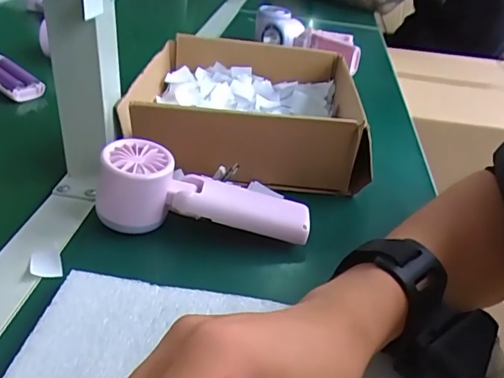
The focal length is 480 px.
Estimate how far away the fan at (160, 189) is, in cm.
37.8
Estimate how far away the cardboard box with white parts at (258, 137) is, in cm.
51.6
